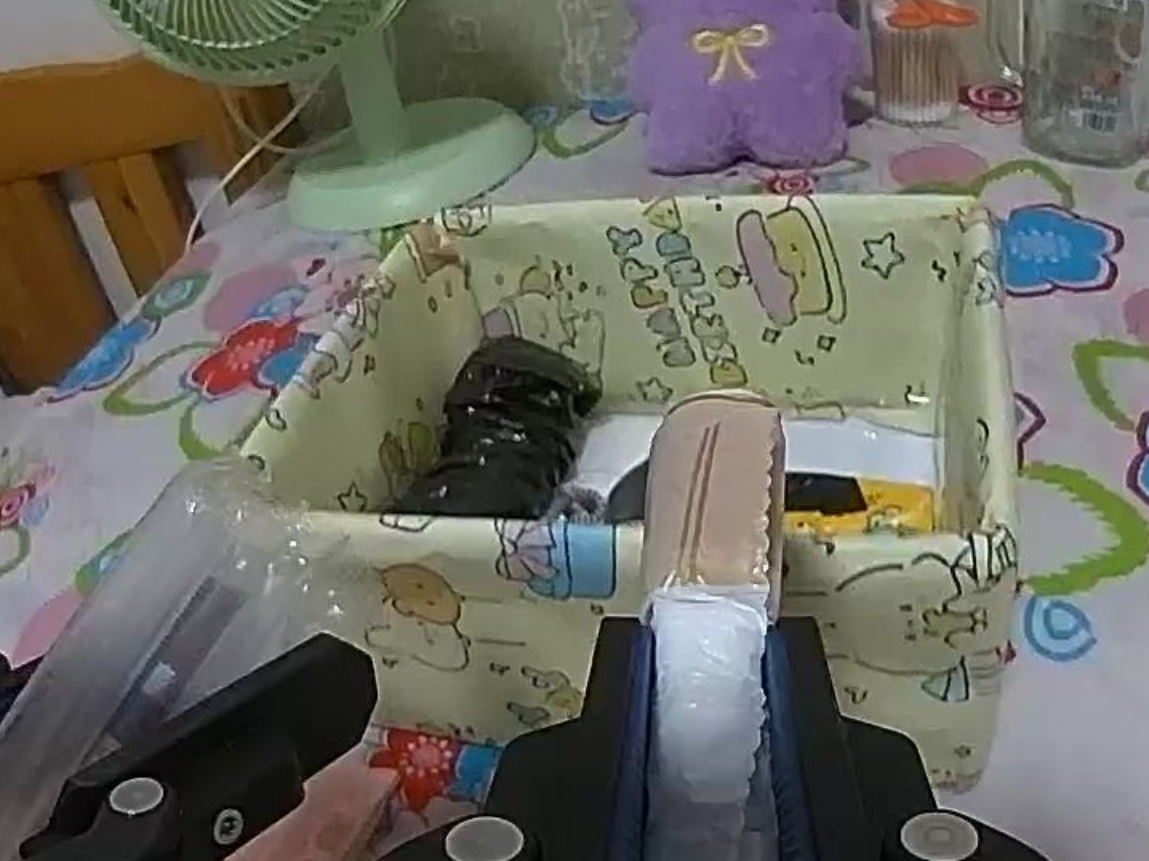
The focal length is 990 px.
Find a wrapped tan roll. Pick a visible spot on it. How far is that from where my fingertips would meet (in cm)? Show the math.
Where the fingertips would meet: at (710, 671), depth ≈ 12.9 cm
Wrapped tan roll: at (712, 506), depth ≈ 12.8 cm
Ahead = object depth - fingertip depth = 12.8 - 12.9 = -0.1 cm
Right of the fingertips ≈ 0.0 cm
Down from the fingertips ≈ -2.3 cm
Distance = sqrt(ahead^2 + right^2 + down^2) = sqrt((-0.1)^2 + 0.0^2 + (-2.3)^2) = 2.3 cm
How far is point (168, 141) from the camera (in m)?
0.726
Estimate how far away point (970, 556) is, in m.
0.190
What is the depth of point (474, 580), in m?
0.218
